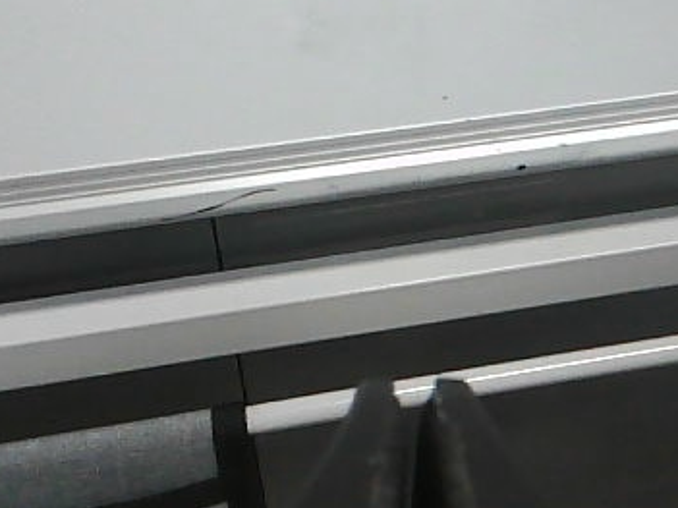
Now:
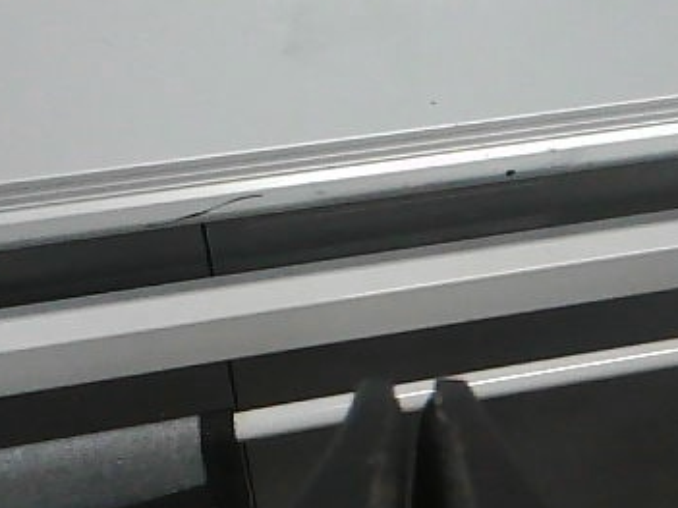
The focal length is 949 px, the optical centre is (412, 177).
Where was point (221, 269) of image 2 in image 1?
[230, 263]
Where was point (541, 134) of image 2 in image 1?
[553, 128]
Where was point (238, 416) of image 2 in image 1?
[250, 409]
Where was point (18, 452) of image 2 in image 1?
[32, 445]
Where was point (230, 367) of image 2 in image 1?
[239, 362]
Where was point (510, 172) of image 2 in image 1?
[522, 167]
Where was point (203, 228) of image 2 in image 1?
[214, 223]
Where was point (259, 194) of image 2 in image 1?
[272, 188]
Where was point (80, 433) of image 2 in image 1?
[93, 426]
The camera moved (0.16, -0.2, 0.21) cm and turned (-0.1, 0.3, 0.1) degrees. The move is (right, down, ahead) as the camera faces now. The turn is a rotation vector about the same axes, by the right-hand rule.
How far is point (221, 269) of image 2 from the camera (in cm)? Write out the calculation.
Same point in image 1: (230, 263)
Lens distortion: small
Without the rotation = (230, 263) rotated by (0.1, -0.3, -0.1) degrees = (225, 262)
Parallax in y = 262 − 269 = -7 px, too small to triangulate
Depth by eye ≈ 30.1 cm
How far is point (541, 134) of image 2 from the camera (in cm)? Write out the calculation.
Same point in image 1: (553, 128)
Lens distortion: small
Without the rotation = (553, 128) rotated by (0.1, -0.3, -0.1) degrees = (548, 126)
Parallax in y = 126 − 134 = -8 px, too small to triangulate
Depth by eye ≈ 28.2 cm
